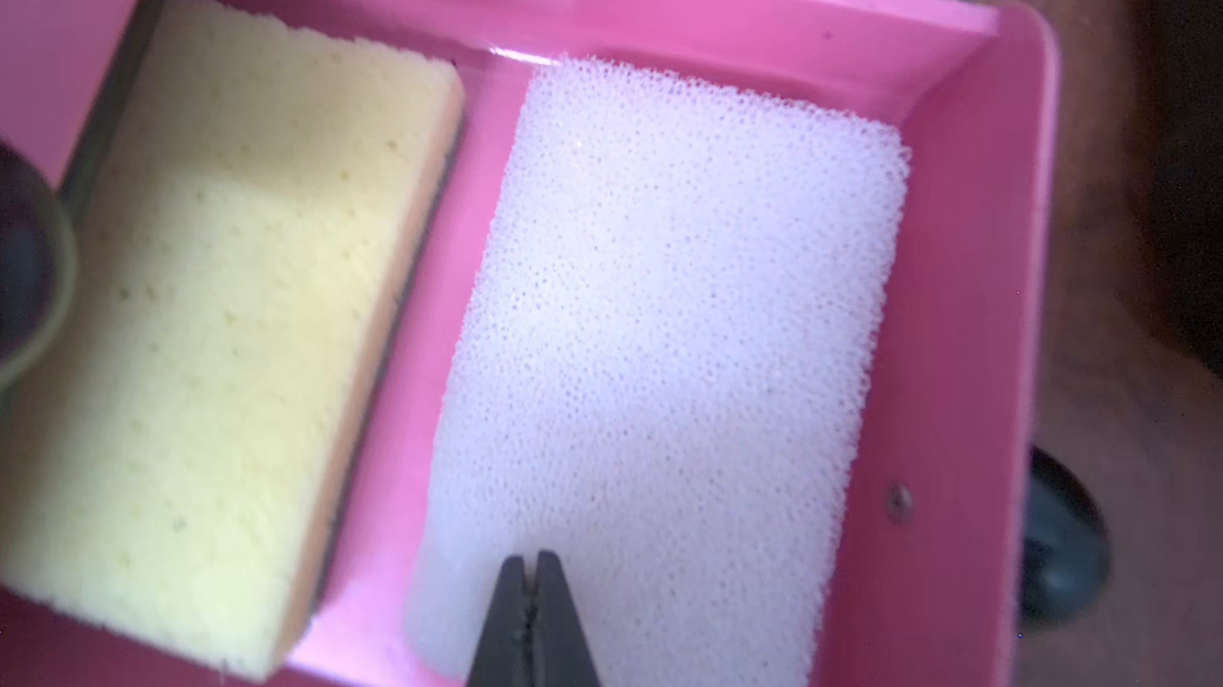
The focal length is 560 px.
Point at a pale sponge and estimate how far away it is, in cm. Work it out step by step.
Position in the image: (646, 438)
Edge pixels: (448, 385), (851, 462)
Size in pixels = sqrt((851 - 448)^2 + (462 - 385)^2) = 410 px
Real size: about 8.2 cm
Depth = focal length * real size / size in pixels = 560 * 8.2 / 410 = 11.2 cm
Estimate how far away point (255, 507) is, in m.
0.105
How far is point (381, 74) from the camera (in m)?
0.118
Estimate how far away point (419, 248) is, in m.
0.135
